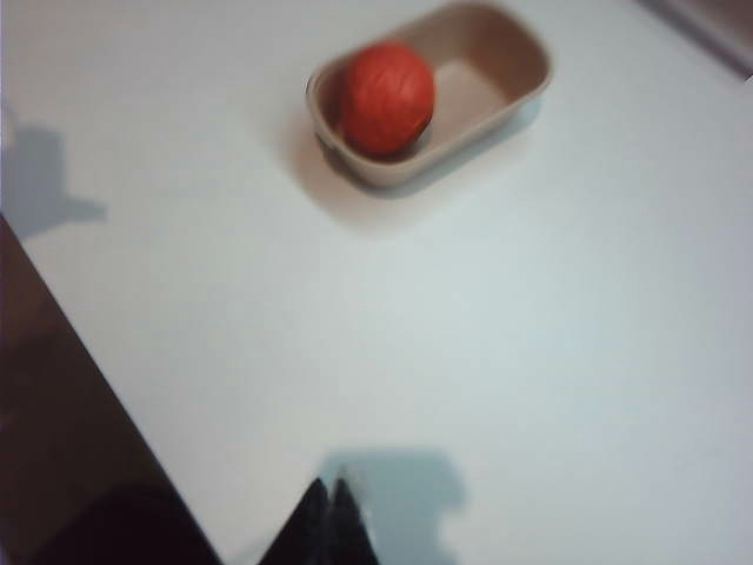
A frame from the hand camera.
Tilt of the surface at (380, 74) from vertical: 77°
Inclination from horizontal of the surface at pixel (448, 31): 76°
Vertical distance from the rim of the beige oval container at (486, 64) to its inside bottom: 4.9 centimetres
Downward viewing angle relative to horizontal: 65°
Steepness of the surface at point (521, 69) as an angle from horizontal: 69°
